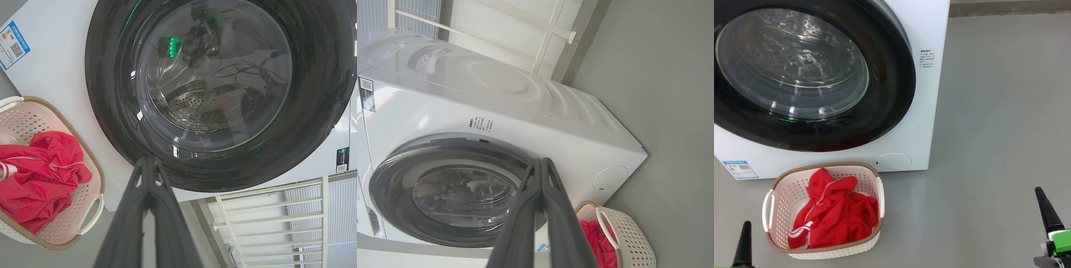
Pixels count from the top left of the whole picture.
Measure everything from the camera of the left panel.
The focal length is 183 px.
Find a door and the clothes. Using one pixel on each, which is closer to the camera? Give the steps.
Door: at (324, 111), depth ≈ 28.5 cm
Clothes: at (28, 179), depth ≈ 32.1 cm
Comparison: 28.5 < 32.1
Closer: door
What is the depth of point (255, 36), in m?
0.297
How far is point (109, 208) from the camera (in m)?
0.602
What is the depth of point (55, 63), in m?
0.386
